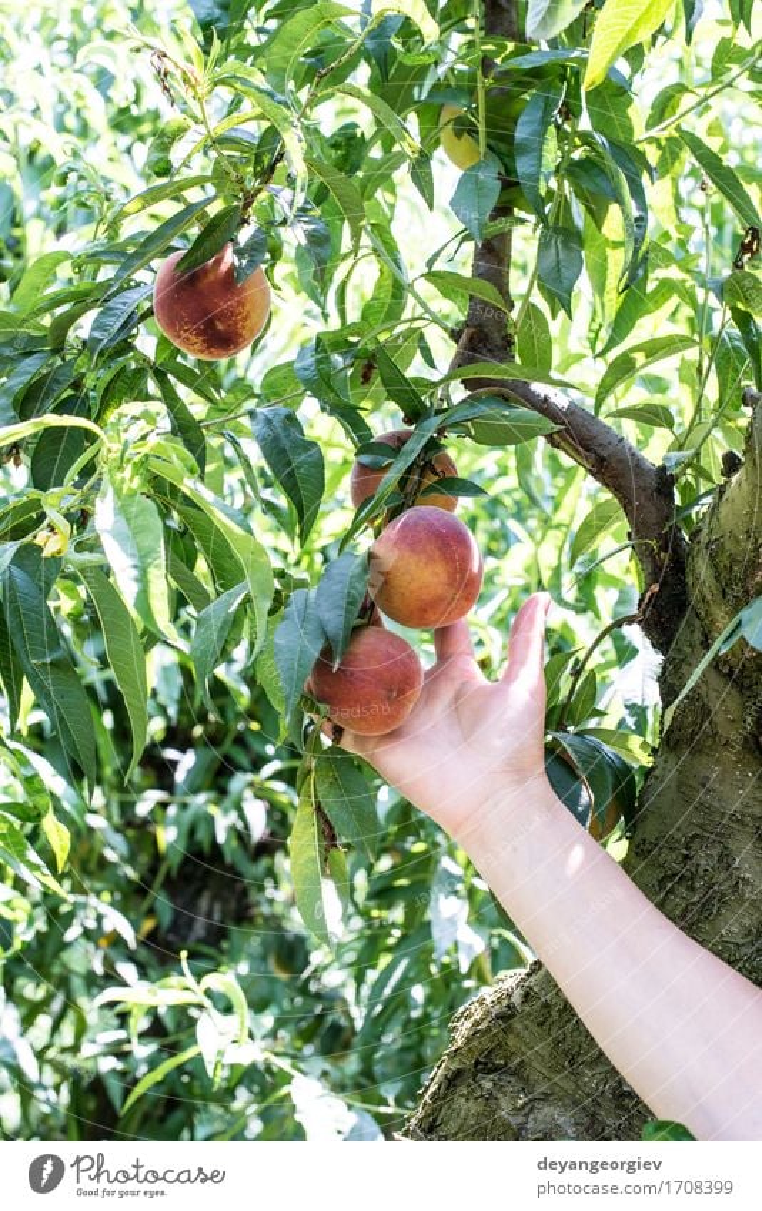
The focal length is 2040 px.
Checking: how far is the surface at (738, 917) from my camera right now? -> about 1.24 meters
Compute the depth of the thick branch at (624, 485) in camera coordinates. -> about 1.36 meters
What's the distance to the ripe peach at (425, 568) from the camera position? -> about 1.21 meters
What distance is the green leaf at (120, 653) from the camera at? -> about 1.13 meters
